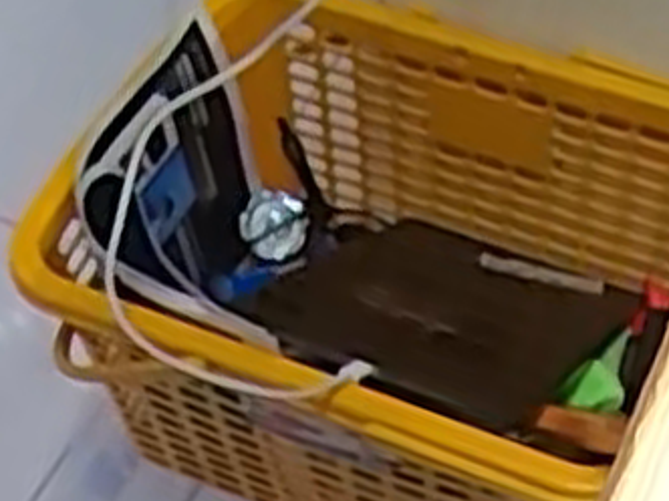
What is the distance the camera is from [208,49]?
2.742 ft

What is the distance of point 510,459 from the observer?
66.1 cm

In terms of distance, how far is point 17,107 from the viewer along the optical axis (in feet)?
4.341

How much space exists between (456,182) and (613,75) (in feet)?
0.484

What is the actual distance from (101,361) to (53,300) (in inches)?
1.66

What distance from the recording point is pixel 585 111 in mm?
814

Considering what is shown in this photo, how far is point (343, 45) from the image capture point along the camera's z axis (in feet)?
2.833

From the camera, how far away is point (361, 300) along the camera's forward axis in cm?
92.8

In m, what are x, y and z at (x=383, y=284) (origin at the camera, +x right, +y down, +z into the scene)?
(0.031, 0.021, 0.928)

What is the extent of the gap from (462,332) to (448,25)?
0.199 m

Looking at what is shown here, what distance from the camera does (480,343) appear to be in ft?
2.975

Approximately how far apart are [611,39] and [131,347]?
29.1 cm

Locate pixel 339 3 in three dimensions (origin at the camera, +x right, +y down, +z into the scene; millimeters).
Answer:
(3, -138, 841)

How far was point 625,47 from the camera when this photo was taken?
2.552 feet

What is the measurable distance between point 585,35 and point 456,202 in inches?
6.59

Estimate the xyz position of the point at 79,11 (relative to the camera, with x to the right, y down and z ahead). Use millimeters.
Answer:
(-226, -216, 1378)

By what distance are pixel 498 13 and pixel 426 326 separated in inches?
8.13

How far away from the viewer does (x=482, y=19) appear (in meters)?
0.825
